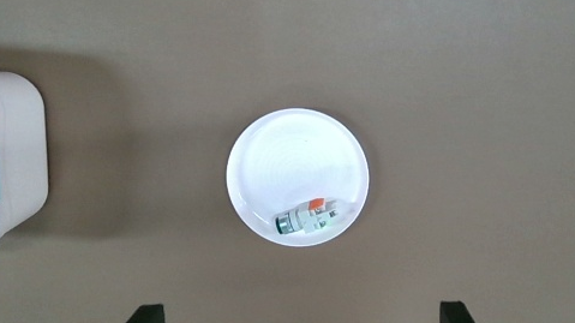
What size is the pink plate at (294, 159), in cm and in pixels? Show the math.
True span: about 18.7 cm
Edge pixels: (226, 177), (369, 177)
Span in the image = 369 - 226 = 143 px
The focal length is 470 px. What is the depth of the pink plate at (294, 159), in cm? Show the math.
Distance from the camera = focal length * true span / span in the image = 470 * 18.7 / 143 = 61.5 cm
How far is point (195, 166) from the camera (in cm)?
62.3
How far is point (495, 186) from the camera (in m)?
0.61
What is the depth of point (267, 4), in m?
0.58
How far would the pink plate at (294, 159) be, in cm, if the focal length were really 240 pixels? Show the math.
Distance from the camera = focal length * true span / span in the image = 240 * 18.7 / 143 = 31.4 cm
